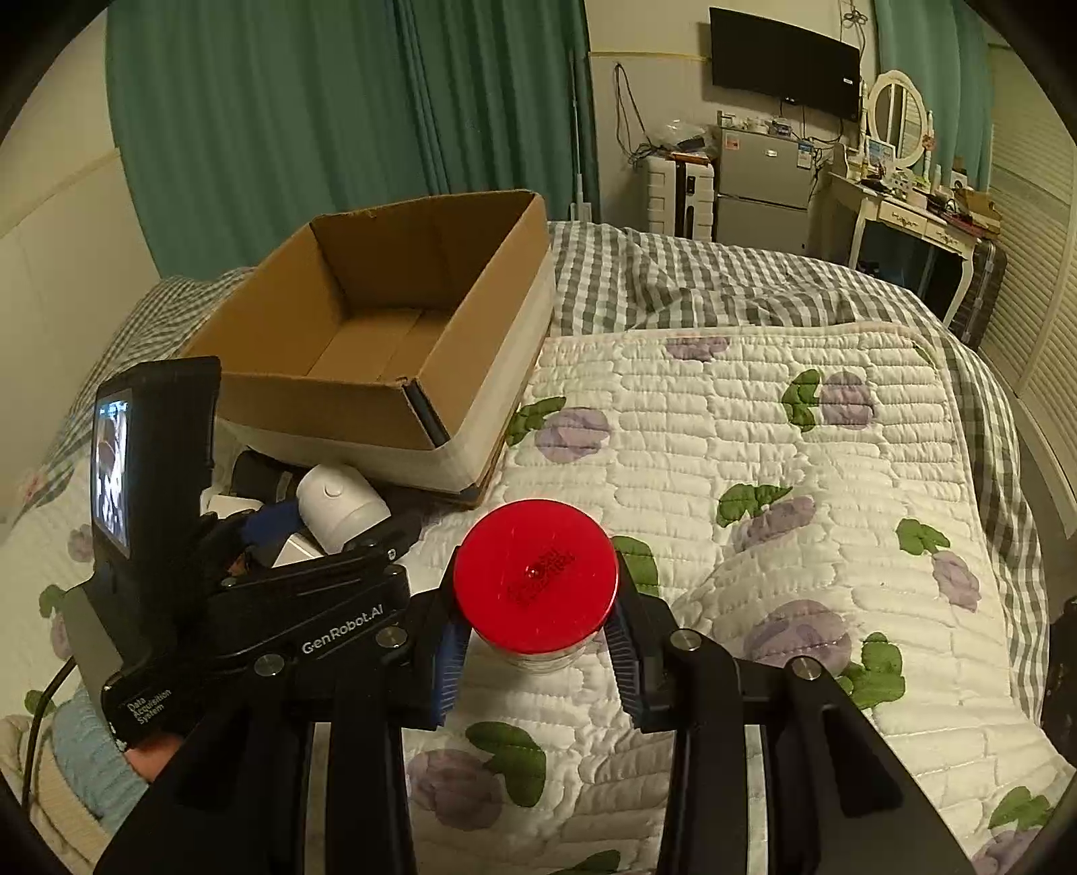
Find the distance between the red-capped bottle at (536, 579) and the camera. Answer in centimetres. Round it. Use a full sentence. The z-distance from the camera to the red-capped bottle at (536, 579) is 9 cm.
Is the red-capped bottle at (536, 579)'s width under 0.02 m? nope
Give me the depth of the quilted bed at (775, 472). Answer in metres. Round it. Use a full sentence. From where the picture was taken, the quilted bed at (775, 472) is about 0.22 m away.
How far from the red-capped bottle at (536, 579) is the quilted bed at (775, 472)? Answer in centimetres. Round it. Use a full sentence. The Euclidean distance from the quilted bed at (775, 472) to the red-capped bottle at (536, 579) measures 20 cm.
